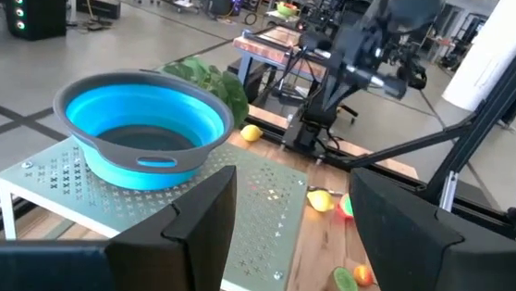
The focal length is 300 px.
How far do I need to slide sideways to line up with the blue bowl at [147, 122]? Measure in inches.
Answer: left 7.2
How deep is the blue bowl at [147, 122] relative to the fingertips, in the gripper's pointing direction? Measure in inches. Number only.
Answer: 12.5
